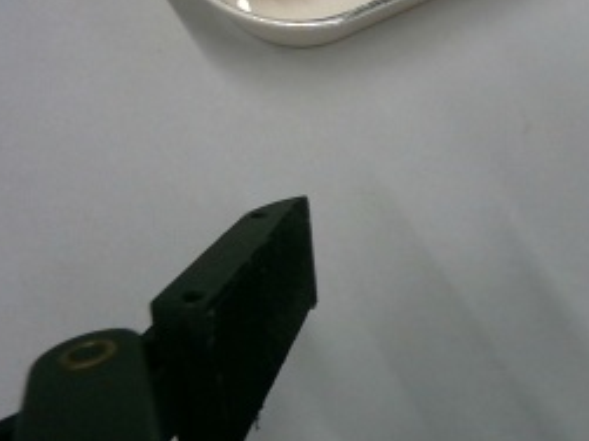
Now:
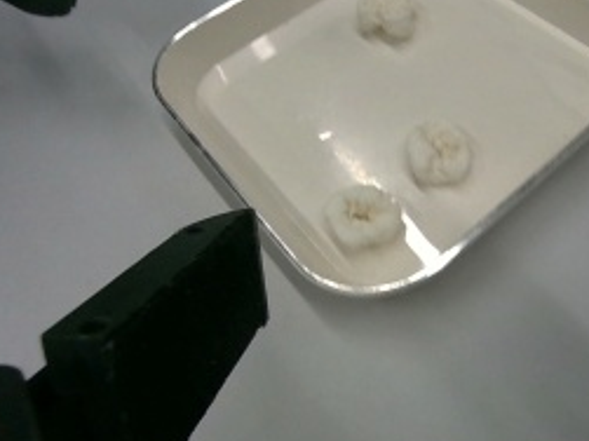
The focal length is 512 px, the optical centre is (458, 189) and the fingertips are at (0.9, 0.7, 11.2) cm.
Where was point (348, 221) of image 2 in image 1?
out of view
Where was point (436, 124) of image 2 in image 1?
out of view
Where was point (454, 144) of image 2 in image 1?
out of view
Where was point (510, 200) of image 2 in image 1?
out of view
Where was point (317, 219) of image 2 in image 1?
out of view
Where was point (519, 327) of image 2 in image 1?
[418, 110]
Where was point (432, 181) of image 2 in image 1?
out of view
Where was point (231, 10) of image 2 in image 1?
out of view
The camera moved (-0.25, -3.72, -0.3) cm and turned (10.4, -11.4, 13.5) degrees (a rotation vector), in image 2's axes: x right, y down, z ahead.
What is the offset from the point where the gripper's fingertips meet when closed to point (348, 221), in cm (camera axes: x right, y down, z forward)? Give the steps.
In image 1: out of view, so can't triangulate
Estimated depth ~ 16.2 cm
Right of the camera = (x - centre x) * depth / focal length = (348 - 458) * 16.2 / 512 = -3.5 cm
Down from the camera = (y - centre y) * depth / focal length = (221 - 189) * 16.2 / 512 = 1.0 cm
Offset = (right, down, depth) - fingertips = (-3.5, 1.0, 16.2) - (0.9, 0.7, 11.2) = (-4.4, 0.3, 5.0) cm
Is that point where the fingertips would close? no
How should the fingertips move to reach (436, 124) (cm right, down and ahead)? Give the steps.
In image 1: out of view, so can't triangulate
Estimated depth ~ 18.1 cm
Right of the camera = (x - centre x) * depth / focal length = (436 - 458) * 18.1 / 512 = -0.8 cm
Down from the camera = (y - centre y) * depth / focal length = (124 - 189) * 18.1 / 512 = -2.3 cm
Offset = (right, down, depth) - fingertips = (-0.8, -2.3, 18.1) - (0.9, 0.7, 11.2) = (-1.7, -3.0, 6.9) cm
Is that point where the fingertips would close? no
